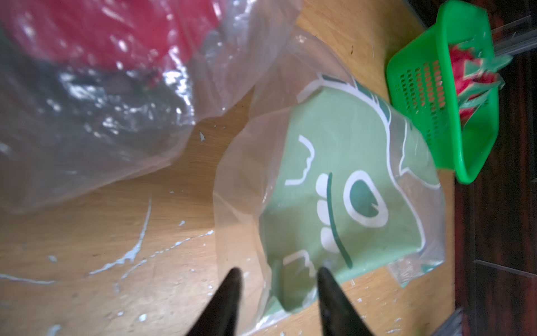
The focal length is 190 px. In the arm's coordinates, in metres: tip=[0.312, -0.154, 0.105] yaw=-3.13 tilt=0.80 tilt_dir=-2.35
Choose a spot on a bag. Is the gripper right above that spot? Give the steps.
Bag: at (327, 194)
Where the gripper would land: (214, 235)
Error right in the picture ≈ 0.038 m
Error up in the picture ≈ 0.038 m
Picture right, in the arm's axes = (cos(yaw), sin(yaw)) = (cos(-3.13), sin(-3.13)) = (-1.000, -0.012)
Picture up, in the arm's axes = (-sin(yaw), cos(yaw)) = (0.012, -1.000)
Move = error right × picture right + error up × picture up = 0.038 × (-1.000, -0.012) + 0.038 × (0.012, -1.000) = (-0.038, -0.038) m
New position = tip + move = (0.312, -0.154) + (-0.038, -0.038) = (0.274, -0.192) m
Distance to move = √((-0.038)² + (-0.038)²) = 0.054 m
Lined up (within 0.02 m)? 0.054 ≥ 0.02, so no
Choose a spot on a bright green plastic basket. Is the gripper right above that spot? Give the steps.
Bright green plastic basket: at (418, 70)
Where the gripper would land: (214, 235)
Error right in the picture ≈ 0.293 m
Error up in the picture ≈ 0.208 m
Picture right, in the arm's axes = (cos(yaw), sin(yaw)) = (cos(-3.13), sin(-3.13)) = (-1.000, -0.012)
Picture up, in the arm's axes = (-sin(yaw), cos(yaw)) = (0.012, -1.000)
Move = error right × picture right + error up × picture up = 0.293 × (-1.000, -0.012) + 0.208 × (0.012, -1.000) = (-0.291, -0.212) m
New position = tip + move = (0.312, -0.154) + (-0.291, -0.212) = (0.021, -0.366) m
Distance to move = √((-0.291)² + (-0.212)²) = 0.360 m
Lined up (within 0.02 m)? 0.360 ≥ 0.02, so no
